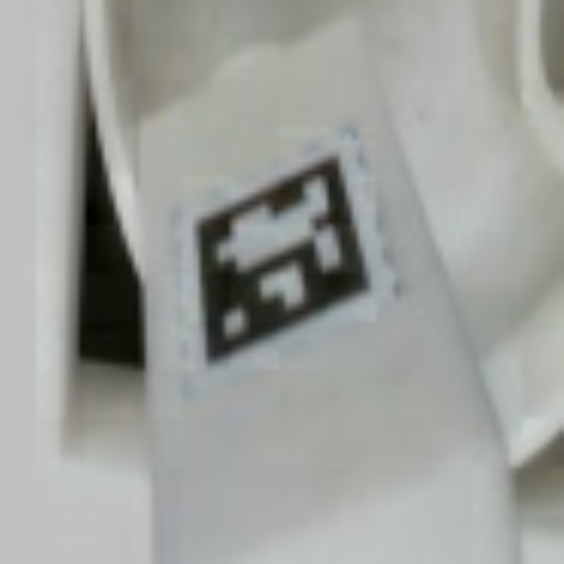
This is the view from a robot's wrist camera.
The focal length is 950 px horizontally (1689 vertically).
Determine whether the surface at (27, 209) is positioned farther from the camera than the surface at (154, 476). -> yes
How much farther off is the surface at (112, 403) than the surface at (306, 51)? -> The depth of the surface at (112, 403) exceeds that of the surface at (306, 51) by 25 mm.
Can you estimate how far the surface at (512, 221) is from the surface at (112, 403)? -> A straight line from the surface at (112, 403) to the surface at (512, 221) would be 76 mm long.
